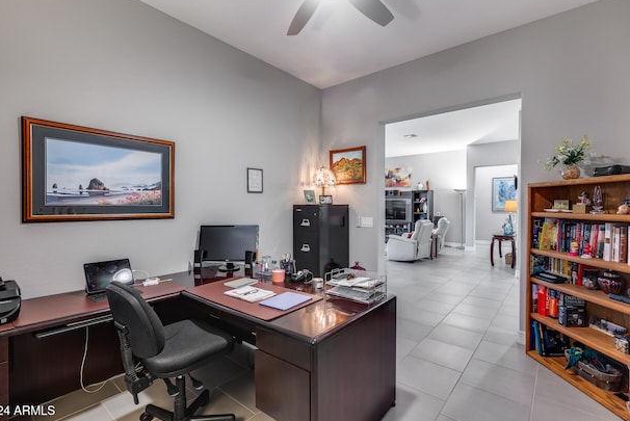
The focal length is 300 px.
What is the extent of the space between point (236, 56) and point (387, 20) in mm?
1785

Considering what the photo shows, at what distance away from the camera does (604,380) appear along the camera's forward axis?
2080 mm

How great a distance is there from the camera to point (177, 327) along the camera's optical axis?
78.0 inches

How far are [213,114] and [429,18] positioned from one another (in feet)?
7.32

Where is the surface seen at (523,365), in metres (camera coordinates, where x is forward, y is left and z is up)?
(2.49, -1.74, -1.29)

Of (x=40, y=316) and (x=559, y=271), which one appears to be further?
(x=559, y=271)

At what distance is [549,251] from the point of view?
263 centimetres

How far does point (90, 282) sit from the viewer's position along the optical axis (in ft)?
6.91

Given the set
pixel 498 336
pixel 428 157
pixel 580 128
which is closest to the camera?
pixel 580 128

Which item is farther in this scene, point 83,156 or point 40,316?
point 83,156

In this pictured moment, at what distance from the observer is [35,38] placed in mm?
1971

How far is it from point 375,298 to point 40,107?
257 centimetres

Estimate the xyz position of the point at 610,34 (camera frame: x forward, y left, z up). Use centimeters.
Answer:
(239, -239, 142)

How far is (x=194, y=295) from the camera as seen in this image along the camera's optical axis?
203 cm

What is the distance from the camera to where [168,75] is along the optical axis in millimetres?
2654

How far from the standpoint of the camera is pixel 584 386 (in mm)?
2147

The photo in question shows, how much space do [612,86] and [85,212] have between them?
4.22 metres

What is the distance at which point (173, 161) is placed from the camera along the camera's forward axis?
267 cm

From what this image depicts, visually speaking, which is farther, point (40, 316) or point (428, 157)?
point (428, 157)

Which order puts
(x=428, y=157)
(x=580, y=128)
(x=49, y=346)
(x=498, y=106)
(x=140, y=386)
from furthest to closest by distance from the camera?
(x=428, y=157)
(x=498, y=106)
(x=580, y=128)
(x=49, y=346)
(x=140, y=386)

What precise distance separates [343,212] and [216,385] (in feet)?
8.13

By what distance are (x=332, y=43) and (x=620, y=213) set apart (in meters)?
2.82

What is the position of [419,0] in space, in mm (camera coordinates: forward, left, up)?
(2432, -861, 1731)
